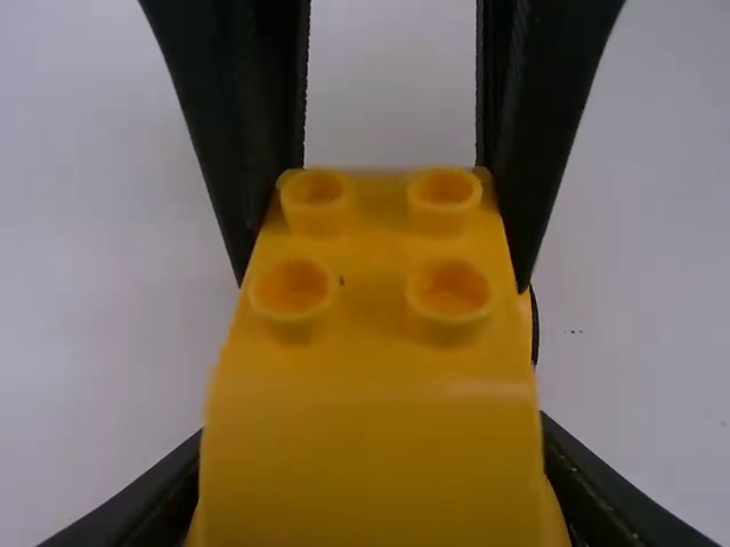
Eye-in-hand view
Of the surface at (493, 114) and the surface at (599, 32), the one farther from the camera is the surface at (493, 114).
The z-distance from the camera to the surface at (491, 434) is 0.05 metres.
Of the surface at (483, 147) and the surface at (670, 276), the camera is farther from the surface at (670, 276).
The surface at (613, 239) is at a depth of 0.14 metres.
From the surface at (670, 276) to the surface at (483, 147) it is 0.09 metres.
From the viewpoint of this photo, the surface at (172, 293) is 0.13 metres away.
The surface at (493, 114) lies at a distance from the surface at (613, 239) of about 0.08 metres.
